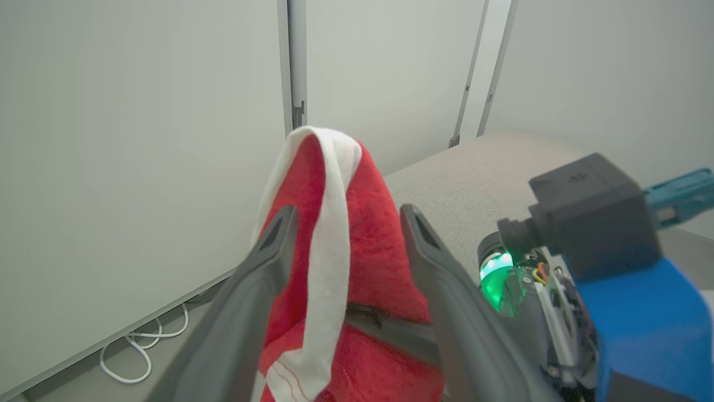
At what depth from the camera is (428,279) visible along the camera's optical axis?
7.0cm

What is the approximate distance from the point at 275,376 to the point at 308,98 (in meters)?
0.71

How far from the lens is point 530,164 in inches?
30.03

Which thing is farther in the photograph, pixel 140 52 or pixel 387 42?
pixel 387 42

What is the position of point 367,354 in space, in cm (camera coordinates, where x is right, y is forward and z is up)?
(0.6, 14.2, -8.6)

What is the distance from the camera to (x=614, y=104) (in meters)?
1.04

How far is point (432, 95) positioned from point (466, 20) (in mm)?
365

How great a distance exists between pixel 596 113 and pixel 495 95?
436 millimetres

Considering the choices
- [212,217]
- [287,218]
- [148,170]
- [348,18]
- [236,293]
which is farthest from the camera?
[348,18]

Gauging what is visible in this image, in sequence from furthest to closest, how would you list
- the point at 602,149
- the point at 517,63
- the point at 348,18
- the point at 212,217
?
the point at 517,63 > the point at 602,149 > the point at 348,18 > the point at 212,217

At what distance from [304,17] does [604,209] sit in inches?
29.00

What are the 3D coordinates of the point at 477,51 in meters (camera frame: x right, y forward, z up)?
(0.610, 1.355, 0.716)

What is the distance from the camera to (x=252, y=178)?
2.309 ft

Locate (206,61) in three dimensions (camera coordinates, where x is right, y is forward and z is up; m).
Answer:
(-0.297, 0.526, 0.259)

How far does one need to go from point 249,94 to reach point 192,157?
18.9 centimetres

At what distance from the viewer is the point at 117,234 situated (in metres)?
0.51

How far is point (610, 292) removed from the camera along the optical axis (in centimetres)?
8.3

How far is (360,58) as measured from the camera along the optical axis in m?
0.82

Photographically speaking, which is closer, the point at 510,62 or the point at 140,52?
the point at 140,52

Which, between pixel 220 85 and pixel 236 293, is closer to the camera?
pixel 236 293

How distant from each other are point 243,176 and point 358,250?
2.069 feet

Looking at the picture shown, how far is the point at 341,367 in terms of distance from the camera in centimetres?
14.3

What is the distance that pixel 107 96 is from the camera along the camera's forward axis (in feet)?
1.42
